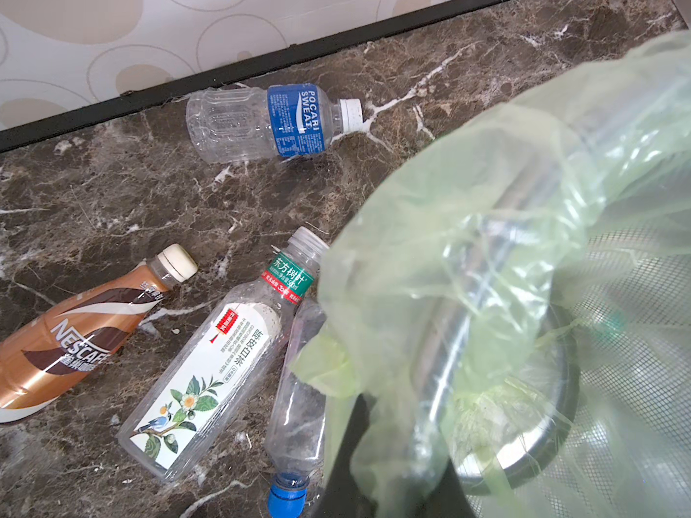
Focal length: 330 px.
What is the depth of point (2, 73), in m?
0.30
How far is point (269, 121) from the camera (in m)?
0.30
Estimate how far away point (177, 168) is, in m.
0.34
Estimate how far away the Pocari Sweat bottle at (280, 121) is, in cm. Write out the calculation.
Actual size ~ 15.9 cm
Endpoints: (188, 127), (362, 117)
Size in pixels = sqrt((362 - 188)**2 + (127 - 117)**2) = 174 px
Depth = focal length * actual size / size in pixels = 330 * 15.9 / 174 = 30.2 cm
